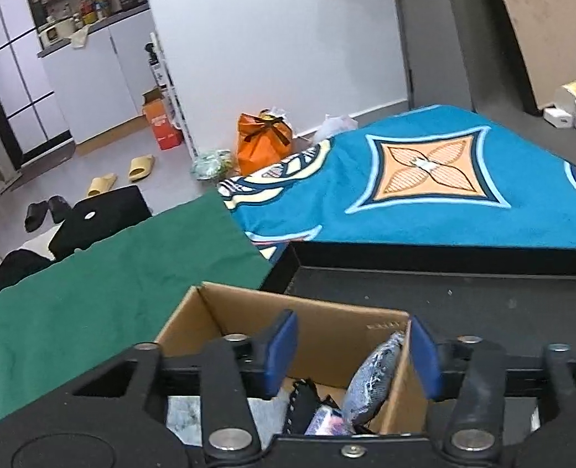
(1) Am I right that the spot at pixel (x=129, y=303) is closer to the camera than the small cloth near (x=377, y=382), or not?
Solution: no
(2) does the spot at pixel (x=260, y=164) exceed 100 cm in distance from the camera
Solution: yes
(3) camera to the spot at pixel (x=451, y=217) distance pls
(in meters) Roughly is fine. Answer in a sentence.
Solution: The spot at pixel (x=451, y=217) lies at roughly 0.42 m from the camera.
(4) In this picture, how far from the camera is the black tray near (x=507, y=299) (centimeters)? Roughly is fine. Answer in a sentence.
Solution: Seen from the camera, the black tray near (x=507, y=299) lies at a depth of 31 cm.
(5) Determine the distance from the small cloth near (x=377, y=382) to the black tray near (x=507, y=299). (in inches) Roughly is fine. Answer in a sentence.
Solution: Going straight from the small cloth near (x=377, y=382) to the black tray near (x=507, y=299) covers 7 in.
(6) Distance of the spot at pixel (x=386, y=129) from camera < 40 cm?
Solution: no
